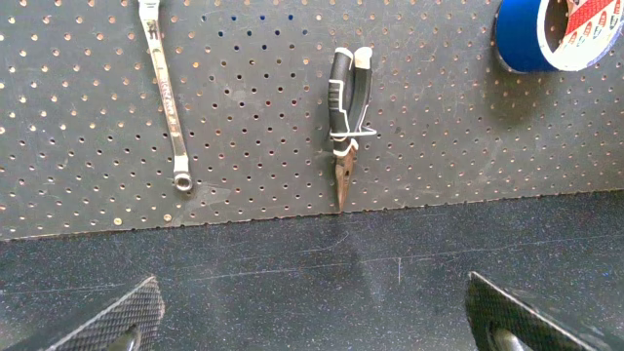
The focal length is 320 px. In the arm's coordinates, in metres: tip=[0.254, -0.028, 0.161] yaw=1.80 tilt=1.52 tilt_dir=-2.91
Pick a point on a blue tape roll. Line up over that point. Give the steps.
Blue tape roll: pixel (561, 35)
Spot straight below the gripper: below the image
Offset right in the image ≈ 0.244 m
Offset up in the image ≈ 0.307 m
Image right, in the arm's axes = (cos(yaw), sin(yaw)) = (cos(1.80), sin(1.80)) = (-0.227, 0.974)
Image up, in the arm's axes = (-sin(yaw), cos(yaw)) = (-0.974, -0.227)
Move = offset right * image right + offset up * image up = 0.244 * (-0.227, 0.974) + 0.307 * (-0.974, -0.227) = (-0.354, 0.168) m
Goal = tip + move = (0.254, -0.028) + (-0.354, 0.168) = (-0.100, 0.140) m
Length of the move = sqrt((-0.354)^2 + 0.168^2) = 0.392 m
Already lined up (within 0.02 m)? 0.392 >= 0.02, so no
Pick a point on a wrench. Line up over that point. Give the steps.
Wrench: pixel (167, 93)
Spot straight below the gripper: below the image
Offset right in the image ≈ -0.142 m
Offset up in the image ≈ 0.214 m
Image right, in the arm's axes = (cos(yaw), sin(yaw)) = (cos(1.80), sin(1.80)) = (-0.227, 0.974)
Image up, in the arm's axes = (-sin(yaw), cos(yaw)) = (-0.974, -0.227)
Move = offset right * image right + offset up * image up = -0.142 * (-0.227, 0.974) + 0.214 * (-0.974, -0.227) = (-0.176, -0.187) m
Goal = tip + move = (0.254, -0.028) + (-0.176, -0.187) = (0.078, -0.215) m
Length of the move = sqrt((-0.176)^2 + (-0.187)^2) = 0.257 m
Already lined up (within 0.02 m)? 0.257 >= 0.02, so no
